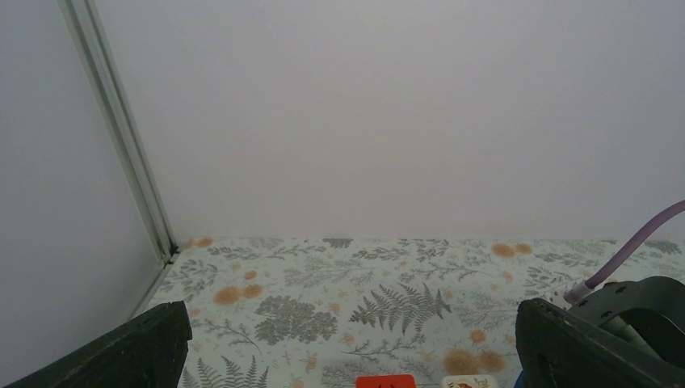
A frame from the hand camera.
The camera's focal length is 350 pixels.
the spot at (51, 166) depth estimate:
44.5 cm
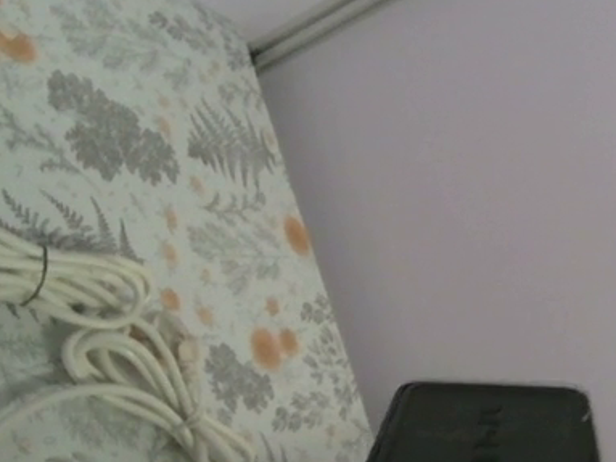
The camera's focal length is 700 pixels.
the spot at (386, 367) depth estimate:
80.9 cm
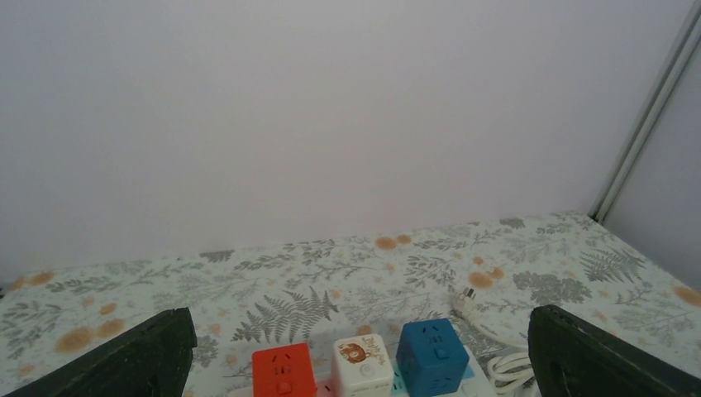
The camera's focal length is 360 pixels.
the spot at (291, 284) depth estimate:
58.2 cm
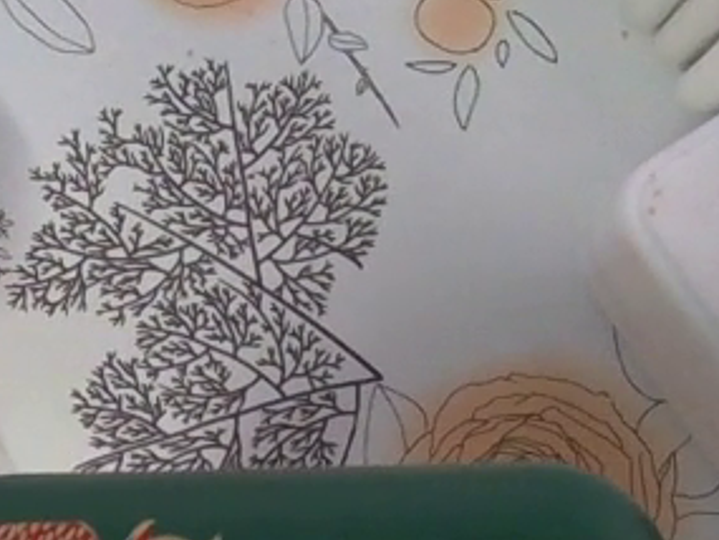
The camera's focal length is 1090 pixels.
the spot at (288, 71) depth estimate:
17.8 cm
